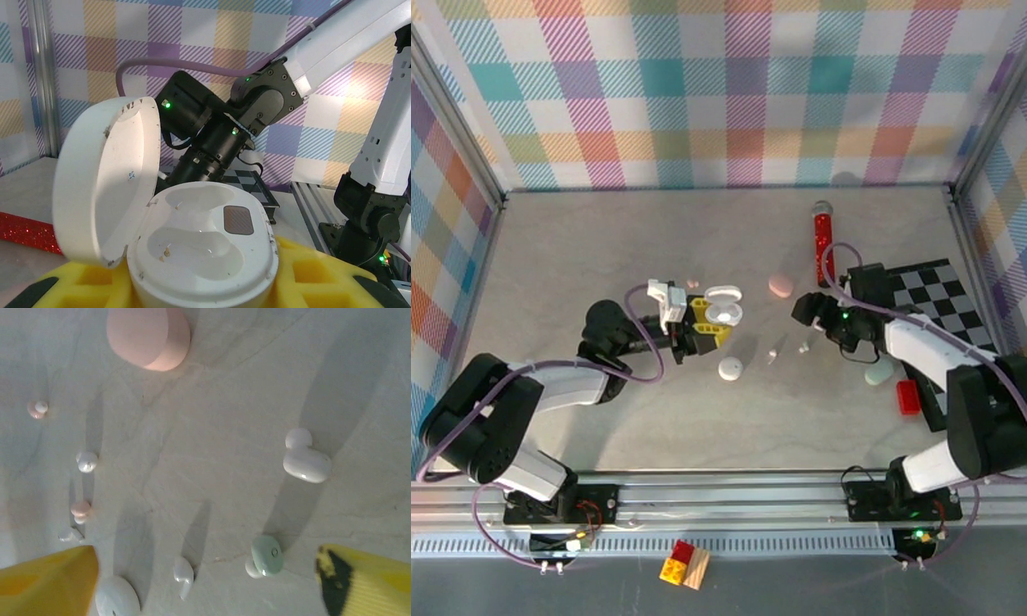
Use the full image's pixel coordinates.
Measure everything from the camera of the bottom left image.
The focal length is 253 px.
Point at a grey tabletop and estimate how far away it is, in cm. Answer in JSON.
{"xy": [225, 404], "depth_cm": 15.0}
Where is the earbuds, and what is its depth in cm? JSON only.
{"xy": [307, 462], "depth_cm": 11.7}
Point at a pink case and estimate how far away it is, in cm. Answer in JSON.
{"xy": [149, 333], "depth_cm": 14.5}
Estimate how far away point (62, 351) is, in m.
0.25
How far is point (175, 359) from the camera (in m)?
0.15
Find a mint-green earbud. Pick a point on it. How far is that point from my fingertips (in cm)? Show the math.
Where the fingertips would meet: at (206, 557), depth: about 9.3 cm
Mint-green earbud: at (266, 556), depth: about 13.2 cm
Ahead = object depth - fingertip depth = 13.2 - 9.3 = 3.9 cm
Right of the fingertips: about 3.2 cm
Down from the fingertips: about 1.4 cm
Distance = sqrt(ahead^2 + right^2 + down^2) = sqrt(3.9^2 + 3.2^2 + 1.4^2) = 5.2 cm
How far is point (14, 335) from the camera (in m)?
0.31
